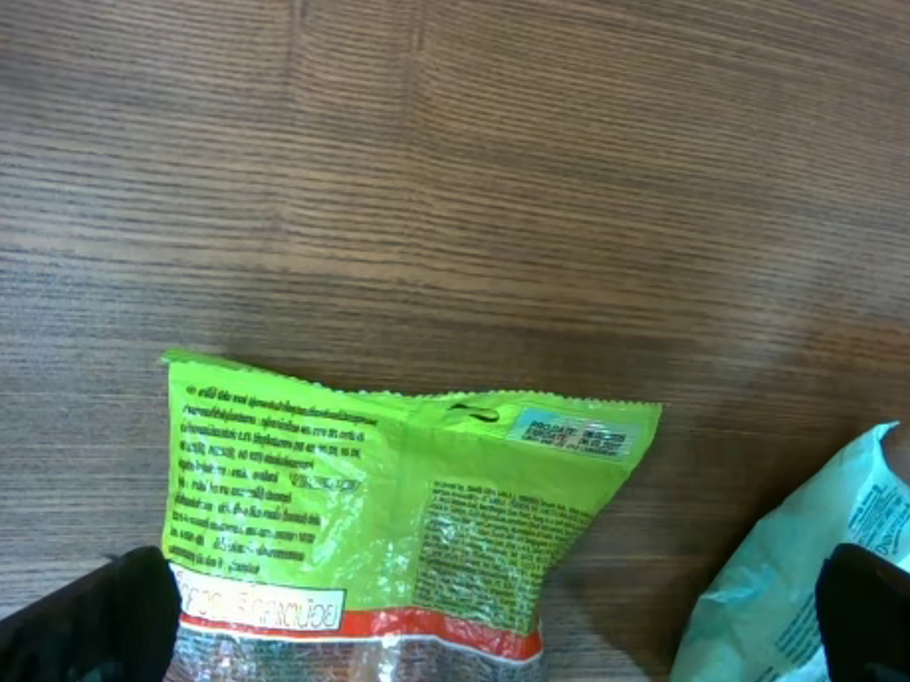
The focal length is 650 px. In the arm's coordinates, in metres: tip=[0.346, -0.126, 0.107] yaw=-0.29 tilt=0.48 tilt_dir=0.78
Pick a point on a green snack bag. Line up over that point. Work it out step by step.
Green snack bag: pixel (377, 512)
Spot straight below the gripper: (419, 460)
Offset right in the picture ≈ -0.012 m
Offset up in the picture ≈ -0.014 m
Picture right, in the arm's axes = (cos(yaw), sin(yaw)) = (cos(-0.29), sin(-0.29)) = (0.958, -0.286)
Picture up, in the arm's axes = (-sin(yaw), cos(yaw)) = (0.286, 0.958)
Move = offset right · picture right + offset up · picture up = -0.012 · (0.958, -0.286) + (-0.014) · (0.286, 0.958) = (-0.015, -0.010) m
Target = tip + move = (0.346, -0.126) + (-0.015, -0.010) = (0.331, -0.136) m
Length of the move = √((-0.015)² + (-0.010)²) = 0.018 m
Already lined up (within 0.02 m)? 0.018 < 0.02, so yes
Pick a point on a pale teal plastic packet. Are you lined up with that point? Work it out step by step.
Pale teal plastic packet: pixel (752, 657)
Spot straight below the gripper: (419, 460)
Offset right in the picture ≈ 0.111 m
Offset up in the picture ≈ -0.071 m
Picture right, in the arm's axes = (cos(yaw), sin(yaw)) = (cos(-0.29), sin(-0.29)) = (0.958, -0.286)
Picture up, in the arm's axes = (-sin(yaw), cos(yaw)) = (0.286, 0.958)
Move = offset right · picture right + offset up · picture up = 0.111 · (0.958, -0.286) + (-0.071) · (0.286, 0.958) = (0.086, -0.100) m
Target = tip + move = (0.346, -0.126) + (0.086, -0.100) = (0.432, -0.226) m
Length of the move = √(0.086² + (-0.100)²) = 0.132 m
Lined up (within 0.02 m)? 0.132 ≥ 0.02, so no
